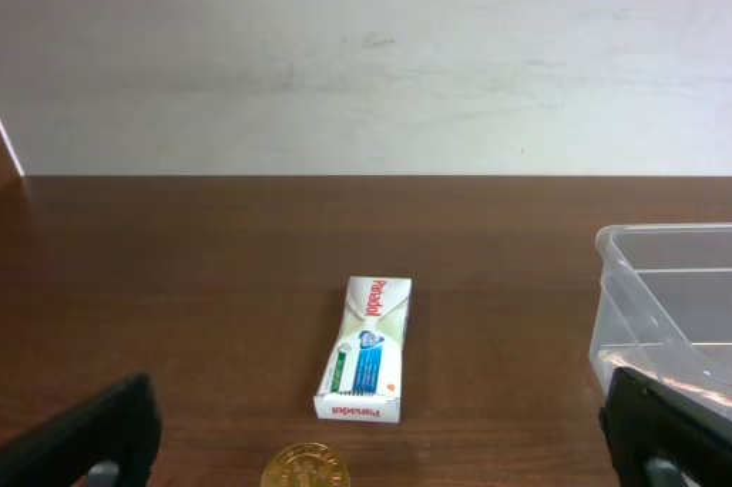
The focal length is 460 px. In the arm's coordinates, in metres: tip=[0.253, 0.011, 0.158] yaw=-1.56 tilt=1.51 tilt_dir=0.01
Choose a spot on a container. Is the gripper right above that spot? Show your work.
Container: pixel (718, 315)
Going straight down, the gripper lands: below the image
Error right in the image ~ 0.233 m
Error up in the image ~ 0.185 m
Image right, in the arm's axes = (cos(yaw), sin(yaw)) = (cos(-1.56), sin(-1.56)) = (0.011, -1.000)
Image up, in the arm's axes = (-sin(yaw), cos(yaw)) = (1.000, 0.011)
Move = error right * image right + error up * image up = 0.233 * (0.011, -1.000) + 0.185 * (1.000, 0.011) = (0.188, -0.231) m
Goal = tip + move = (0.253, 0.011) + (0.188, -0.231) = (0.441, -0.220) m
Distance to move = sqrt(0.188**2 + (-0.231)**2) = 0.298 m
Lined up (within 0.02 m)? 0.298 >= 0.02, so no
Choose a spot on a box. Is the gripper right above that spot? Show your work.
Box: pixel (358, 396)
Going straight down, the gripper lands: below the image
Error right in the image ~ -0.018 m
Error up in the image ~ 0.124 m
Image right, in the arm's axes = (cos(yaw), sin(yaw)) = (cos(-1.56), sin(-1.56)) = (0.011, -1.000)
Image up, in the arm's axes = (-sin(yaw), cos(yaw)) = (1.000, 0.011)
Move = error right * image right + error up * image up = -0.018 * (0.011, -1.000) + 0.124 * (1.000, 0.011) = (0.124, 0.019) m
Goal = tip + move = (0.253, 0.011) + (0.124, 0.019) = (0.377, 0.030) m
Distance to move = sqrt(0.124**2 + 0.019**2) = 0.125 m
Lined up (within 0.02 m)? 0.125 >= 0.02, so no
